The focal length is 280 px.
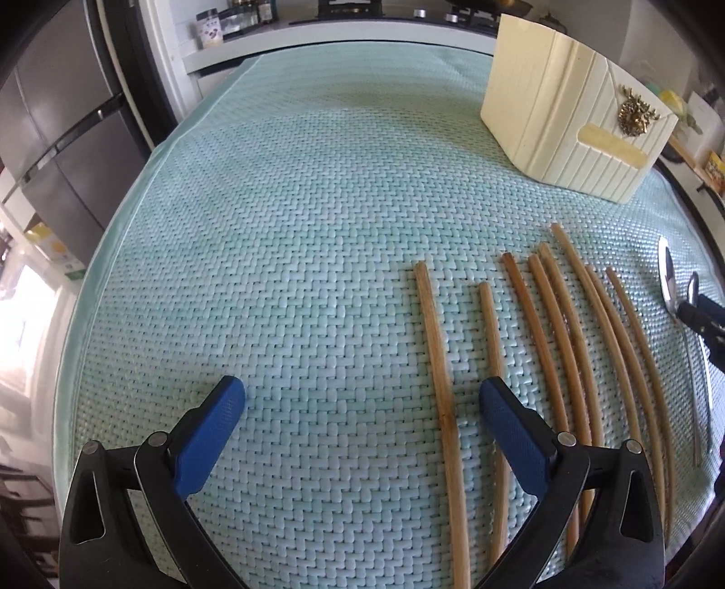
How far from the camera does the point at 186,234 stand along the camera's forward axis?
0.157 metres

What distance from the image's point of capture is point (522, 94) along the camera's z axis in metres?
0.144

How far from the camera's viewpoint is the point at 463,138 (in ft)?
0.668

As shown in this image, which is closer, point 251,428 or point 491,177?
point 251,428

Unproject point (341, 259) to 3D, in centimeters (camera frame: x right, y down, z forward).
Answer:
(-0.9, -2.1, 14.3)

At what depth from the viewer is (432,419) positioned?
10.6 centimetres

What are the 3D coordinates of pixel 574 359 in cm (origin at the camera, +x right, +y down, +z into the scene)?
(10.8, 3.0, 10.8)

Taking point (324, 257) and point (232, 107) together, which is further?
point (232, 107)

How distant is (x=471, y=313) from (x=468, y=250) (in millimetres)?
38

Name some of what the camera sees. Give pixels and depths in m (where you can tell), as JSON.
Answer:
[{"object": "pale green woven mat", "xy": [295, 204], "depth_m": 0.163}, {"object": "holder", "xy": [566, 122], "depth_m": 0.124}, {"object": "fridge", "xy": [59, 127]}]

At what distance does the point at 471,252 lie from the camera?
0.472ft

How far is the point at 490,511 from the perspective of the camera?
0.273ft

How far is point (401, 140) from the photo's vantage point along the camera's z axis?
0.198m

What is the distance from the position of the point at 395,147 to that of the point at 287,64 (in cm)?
35.9

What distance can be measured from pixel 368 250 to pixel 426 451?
3.96 inches

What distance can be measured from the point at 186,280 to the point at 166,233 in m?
0.055

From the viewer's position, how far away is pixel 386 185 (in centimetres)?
16.9

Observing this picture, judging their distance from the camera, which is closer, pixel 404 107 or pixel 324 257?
pixel 324 257
